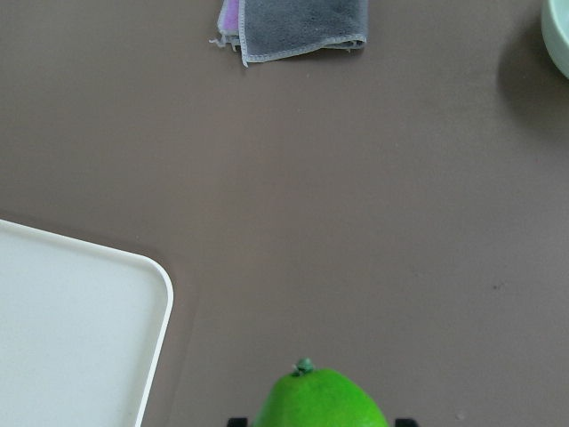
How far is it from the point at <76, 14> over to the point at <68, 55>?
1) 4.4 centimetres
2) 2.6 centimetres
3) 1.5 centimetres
1
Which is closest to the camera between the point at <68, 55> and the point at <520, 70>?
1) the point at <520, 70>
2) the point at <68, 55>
1
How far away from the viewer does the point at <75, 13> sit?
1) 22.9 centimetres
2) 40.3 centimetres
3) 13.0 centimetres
2
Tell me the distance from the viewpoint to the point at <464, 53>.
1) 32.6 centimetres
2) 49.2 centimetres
1
